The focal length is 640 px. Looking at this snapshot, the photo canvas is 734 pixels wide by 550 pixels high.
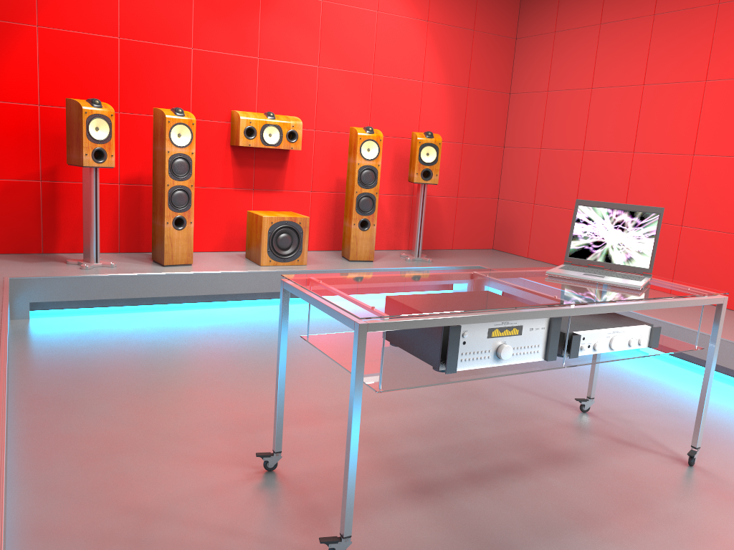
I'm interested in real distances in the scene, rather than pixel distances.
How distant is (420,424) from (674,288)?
1125 millimetres

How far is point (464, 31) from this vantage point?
5675mm

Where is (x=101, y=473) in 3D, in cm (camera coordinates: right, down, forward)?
(-87, 65, 209)

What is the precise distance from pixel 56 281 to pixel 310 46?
2628 mm

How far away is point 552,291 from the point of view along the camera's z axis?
2135 millimetres

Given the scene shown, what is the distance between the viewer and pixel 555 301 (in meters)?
1.98

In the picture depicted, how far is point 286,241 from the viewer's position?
15.1 ft

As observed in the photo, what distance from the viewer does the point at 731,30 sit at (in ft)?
13.7

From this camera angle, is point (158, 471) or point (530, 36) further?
point (530, 36)

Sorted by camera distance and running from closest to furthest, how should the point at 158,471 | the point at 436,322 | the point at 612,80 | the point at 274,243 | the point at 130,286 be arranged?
the point at 436,322 < the point at 158,471 < the point at 130,286 < the point at 274,243 < the point at 612,80

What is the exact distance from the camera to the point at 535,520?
6.58 ft

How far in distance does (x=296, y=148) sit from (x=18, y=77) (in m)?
1.91

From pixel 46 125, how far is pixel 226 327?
74.7 inches

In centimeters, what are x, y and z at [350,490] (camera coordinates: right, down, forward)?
(-4, 57, 170)

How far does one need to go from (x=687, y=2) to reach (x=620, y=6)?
0.58 metres

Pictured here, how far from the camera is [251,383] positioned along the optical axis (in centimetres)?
298

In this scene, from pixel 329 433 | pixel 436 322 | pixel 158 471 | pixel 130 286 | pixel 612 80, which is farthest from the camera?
pixel 612 80

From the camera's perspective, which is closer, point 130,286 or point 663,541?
point 663,541

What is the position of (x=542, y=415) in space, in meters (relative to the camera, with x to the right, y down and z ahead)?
(0.79, 0.63, 2.86)

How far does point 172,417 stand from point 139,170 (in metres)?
2.59

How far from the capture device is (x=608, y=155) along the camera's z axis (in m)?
5.07

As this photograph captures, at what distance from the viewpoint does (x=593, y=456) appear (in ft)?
8.16

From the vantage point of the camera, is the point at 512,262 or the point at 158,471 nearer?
the point at 158,471
